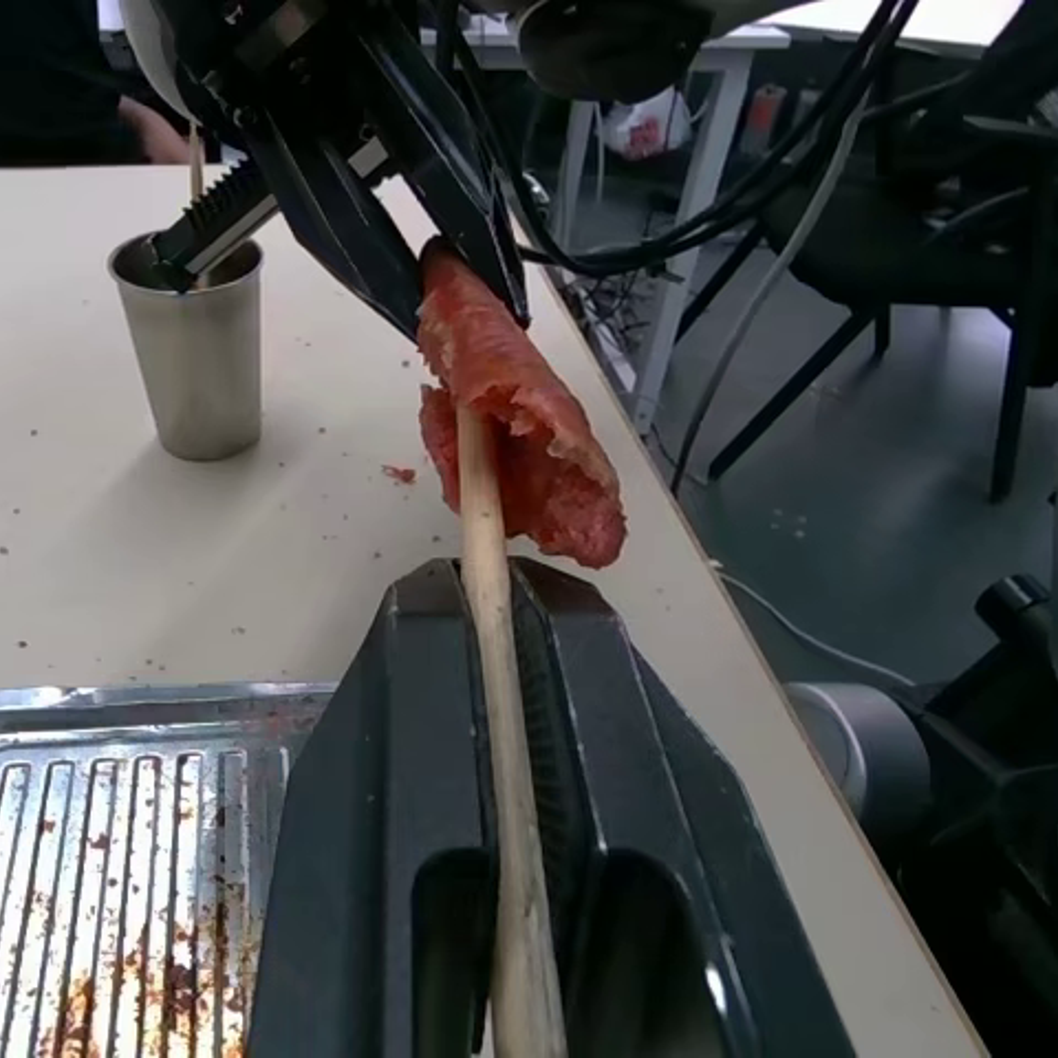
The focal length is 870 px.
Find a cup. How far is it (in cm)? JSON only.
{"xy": [195, 340], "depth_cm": 33.8}
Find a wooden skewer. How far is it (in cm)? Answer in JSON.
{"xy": [530, 1026], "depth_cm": 6.0}
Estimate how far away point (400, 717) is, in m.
0.07
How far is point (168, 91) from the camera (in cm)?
21.4
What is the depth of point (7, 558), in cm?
32.8
